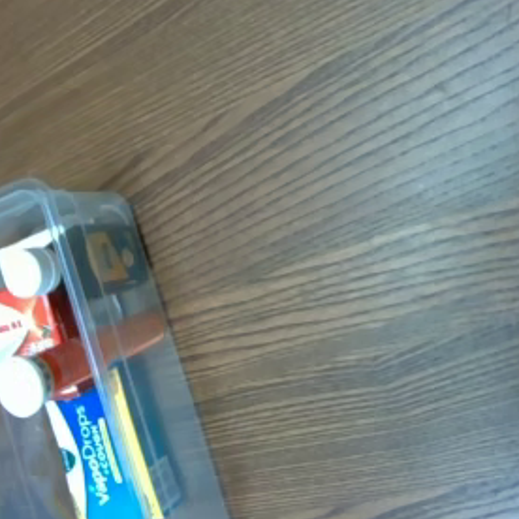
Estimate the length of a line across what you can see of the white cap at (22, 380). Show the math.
Actual span ≈ 4.3 cm
Edge pixels: (22, 358), (22, 416)
Span in pixels = 416 - 358 = 58 px
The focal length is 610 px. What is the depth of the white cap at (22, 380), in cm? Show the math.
Distance from the camera = focal length · actual span / span in pixels = 610 · 4.3 / 58 = 45.2 cm
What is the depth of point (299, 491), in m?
0.43
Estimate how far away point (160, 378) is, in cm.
43.8
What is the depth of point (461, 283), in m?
0.38
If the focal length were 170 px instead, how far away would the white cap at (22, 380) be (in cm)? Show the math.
Distance from the camera = focal length · actual span / span in pixels = 170 · 4.3 / 58 = 12.6 cm
